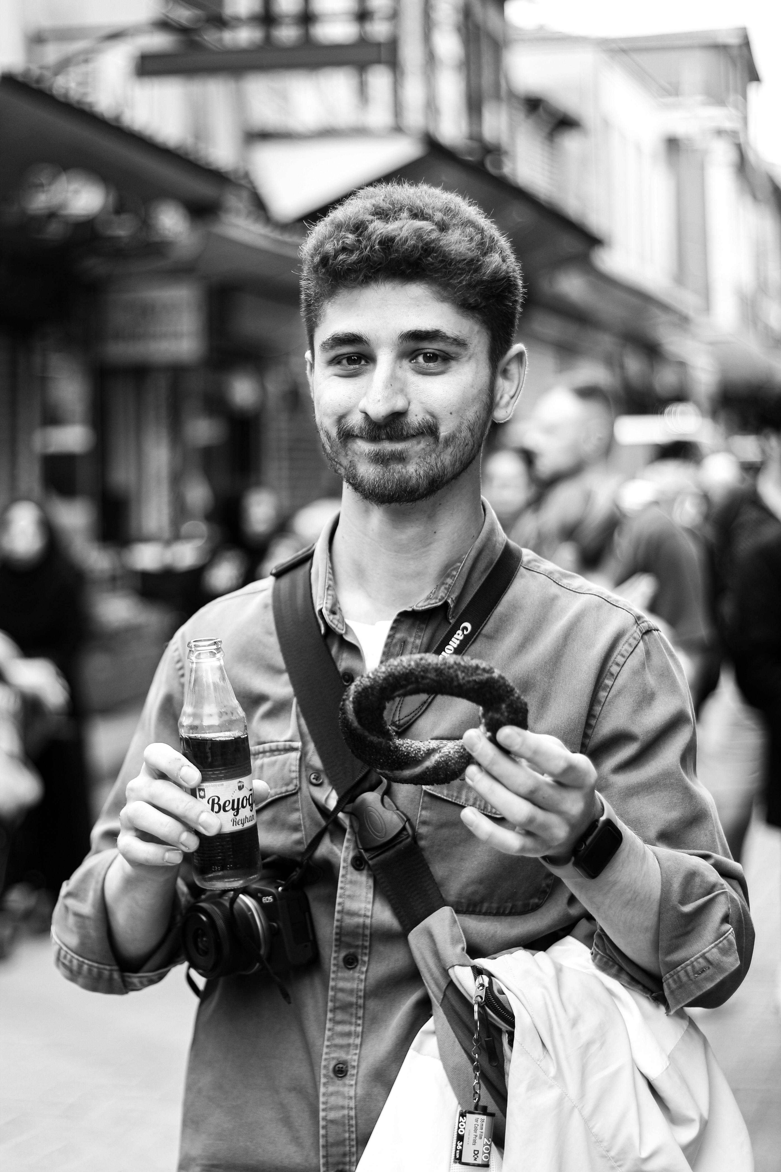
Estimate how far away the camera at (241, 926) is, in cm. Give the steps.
Opposite edges: (181, 932), (314, 932)
Physical size ≈ 18.8 cm
Apparent size = 314 − 181 = 133 px
Focal length ≈ 1360 px
Depth = focal length × physical size / apparent size = 1360 × 18.8 / 133 = 192.2 cm
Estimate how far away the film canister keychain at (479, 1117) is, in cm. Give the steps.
Opposite edges: (484, 975), (470, 1171)
Physical size ≈ 24.8 cm
Apparent size = √((484 − 470)² + (1171 − 975)²) = 196 px
Depth = focal length × physical size / apparent size = 1360 × 24.8 / 196 = 172.1 cm
